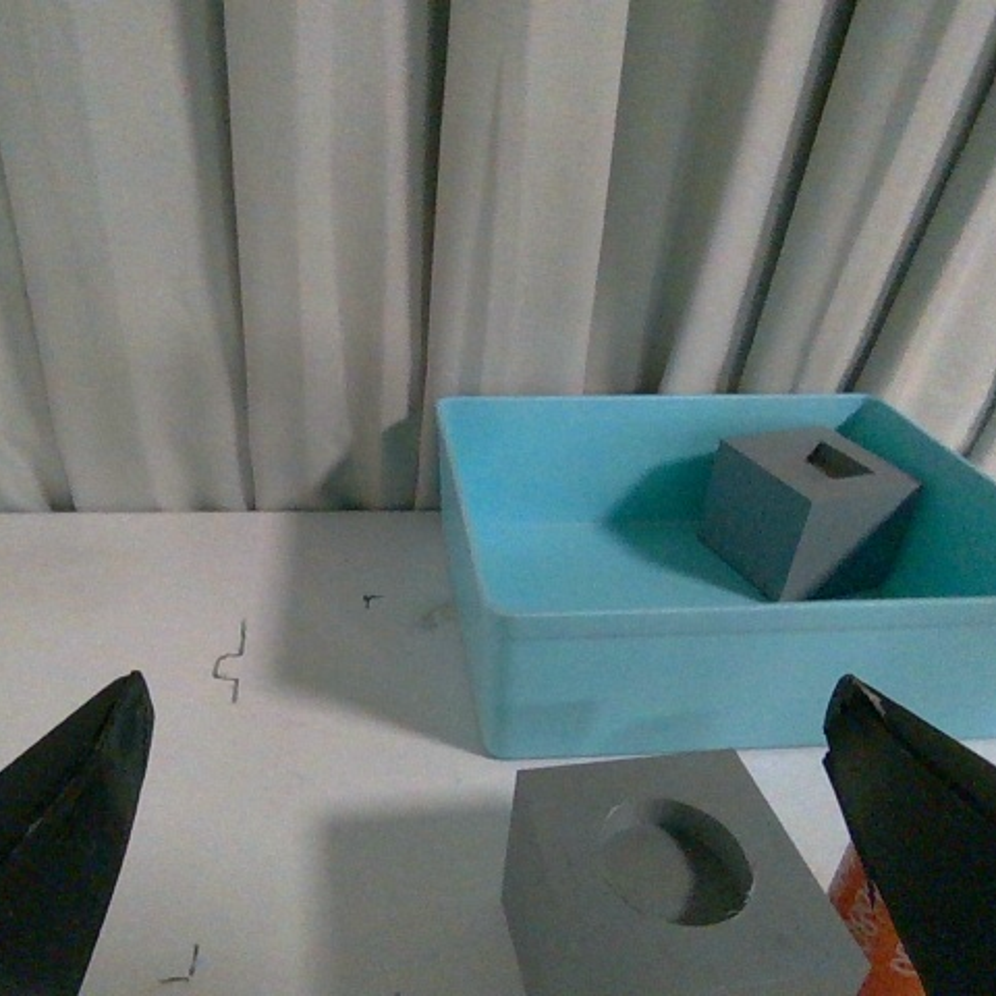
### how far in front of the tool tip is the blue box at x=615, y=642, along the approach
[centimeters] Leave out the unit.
21.7

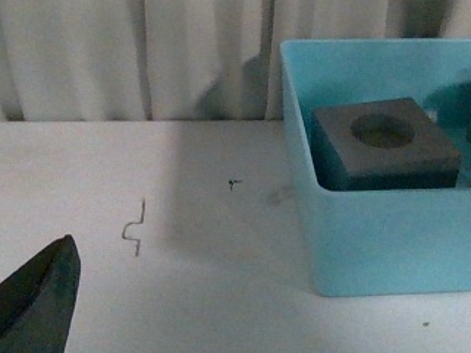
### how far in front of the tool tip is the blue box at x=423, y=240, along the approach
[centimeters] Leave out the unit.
22.1

